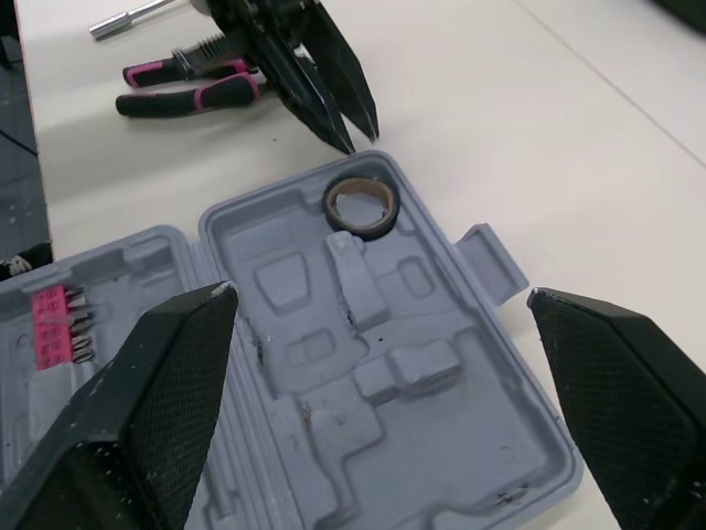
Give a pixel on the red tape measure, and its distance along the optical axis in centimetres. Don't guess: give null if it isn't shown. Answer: null
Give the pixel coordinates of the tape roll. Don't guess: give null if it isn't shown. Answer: [360, 205]
